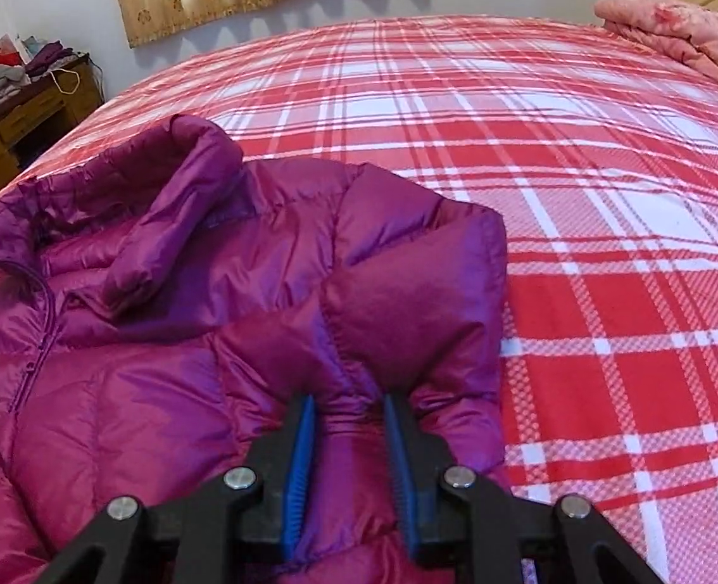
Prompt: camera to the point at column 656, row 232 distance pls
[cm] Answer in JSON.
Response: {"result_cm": 15.3}

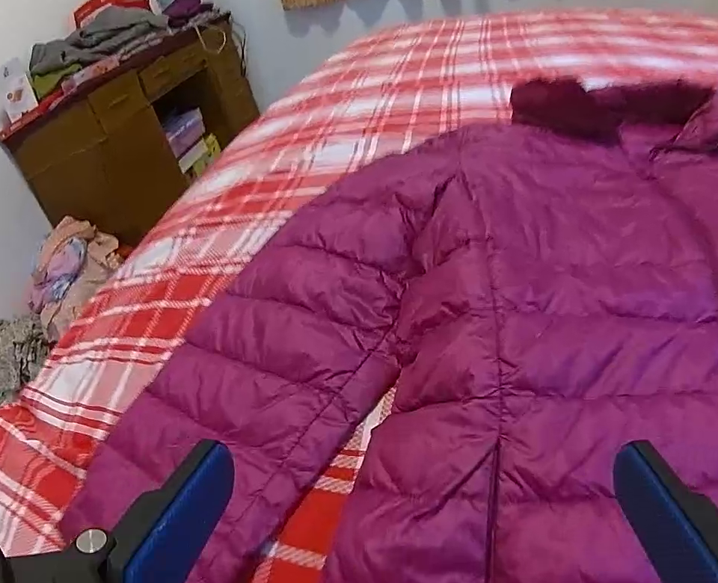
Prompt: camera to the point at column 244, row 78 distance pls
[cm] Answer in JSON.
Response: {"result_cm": 215.3}

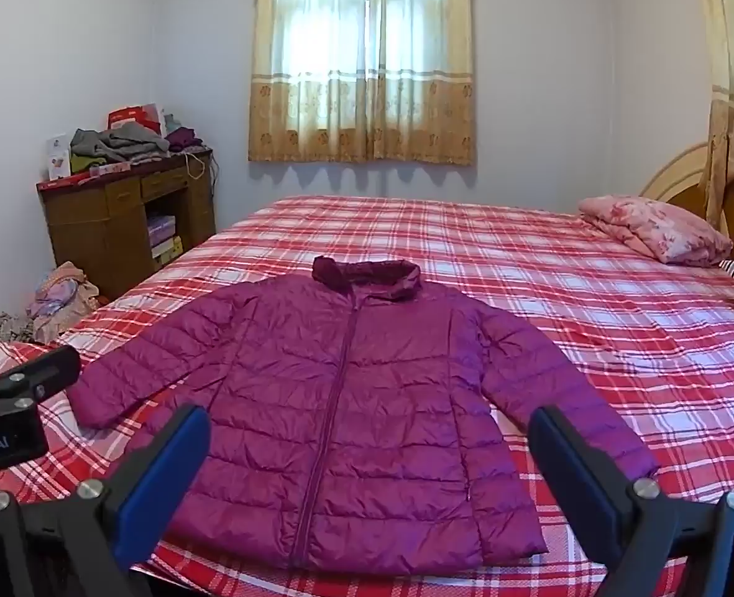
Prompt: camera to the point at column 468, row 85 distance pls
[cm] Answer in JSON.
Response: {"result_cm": 191.1}

